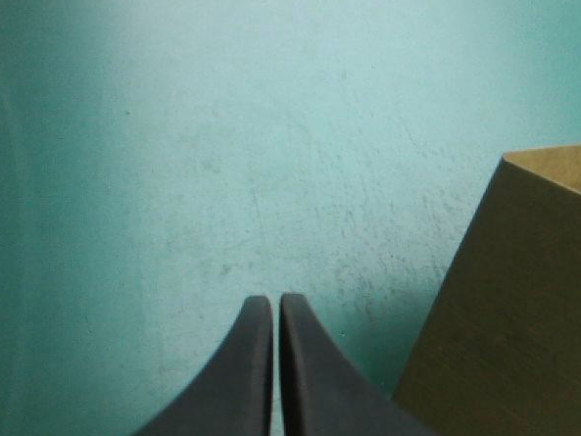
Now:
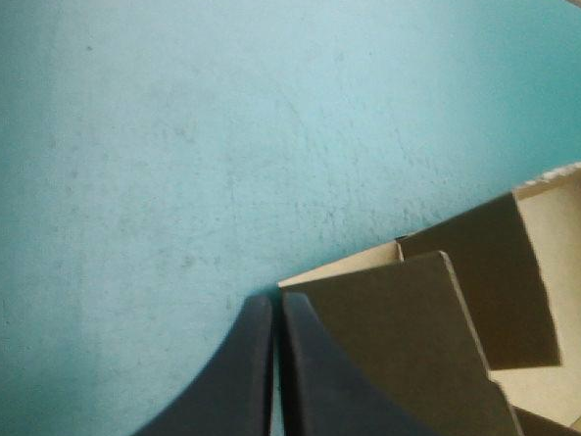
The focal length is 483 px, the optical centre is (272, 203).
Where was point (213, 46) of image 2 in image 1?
[227, 90]
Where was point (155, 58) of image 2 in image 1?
[180, 110]
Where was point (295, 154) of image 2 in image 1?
[310, 166]
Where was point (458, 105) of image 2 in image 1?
[468, 95]
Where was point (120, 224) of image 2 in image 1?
[166, 246]
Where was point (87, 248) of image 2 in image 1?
[143, 267]
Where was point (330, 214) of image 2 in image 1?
[349, 212]
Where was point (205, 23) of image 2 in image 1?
[218, 73]
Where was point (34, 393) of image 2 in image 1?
[115, 382]
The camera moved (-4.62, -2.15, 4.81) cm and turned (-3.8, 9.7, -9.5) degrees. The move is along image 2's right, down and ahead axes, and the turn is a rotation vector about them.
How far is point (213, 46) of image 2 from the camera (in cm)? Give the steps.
Match in image 1: (227, 90)
Lens distortion: small
Corrected for the turn = (227, 90) rotated by (3.8, -9.7, 9.5) degrees = (164, 39)
Parallax in x = 164 - 213 = -49 px
Pixels from centre = 164 - 272 = -108 px
Depth = (focal length * move right - pixels from centre * move ahead) / parallax = (483 * (-4.62) - (-108) * 4.81) / (-49) = (-2231.46 - (-519.48)) / (-49) = -1711.98 / (-49) = 34.9 cm
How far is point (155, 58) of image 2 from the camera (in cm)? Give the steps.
Match in image 1: (180, 110)
Lens distortion: small
Corrected for the turn = (180, 110) rotated by (3.8, -9.7, 9.5) degrees = (110, 49)
Parallax in x = 110 - 155 = -45 px
Pixels from centre = 110 - 272 = -162 px
Depth = (focal length * move right - pixels from centre * move ahead) / parallax = (483 * (-4.62) - (-162) * 4.81) / (-45) = (-2231.46 - (-779.22)) / (-45) = -1452.24 / (-45) = 32.3 cm
